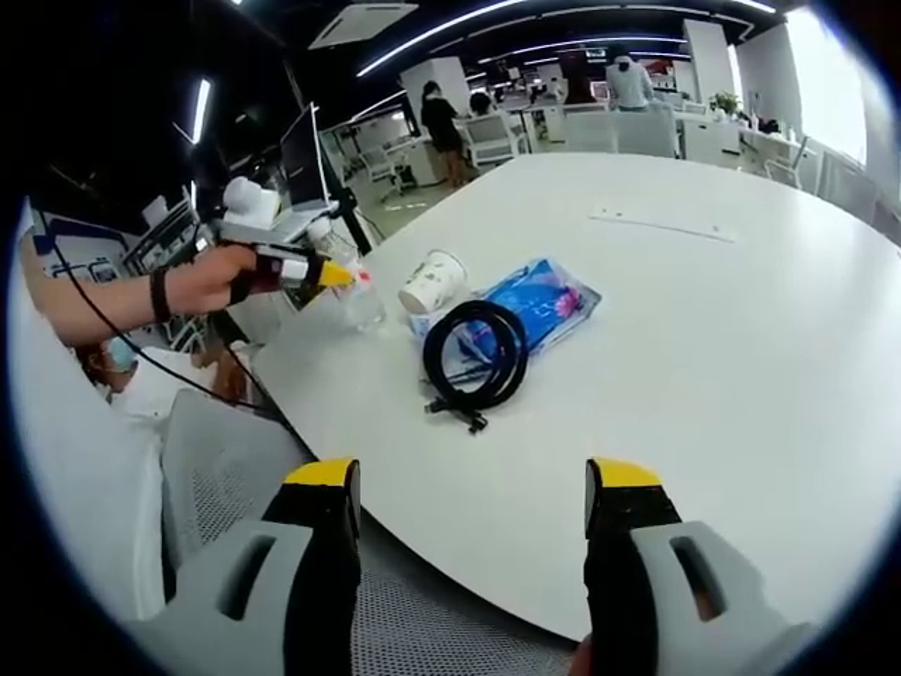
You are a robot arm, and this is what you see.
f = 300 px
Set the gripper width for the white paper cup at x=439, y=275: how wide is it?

5.9cm

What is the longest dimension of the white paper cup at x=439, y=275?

9.7cm

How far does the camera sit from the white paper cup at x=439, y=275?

39.1cm

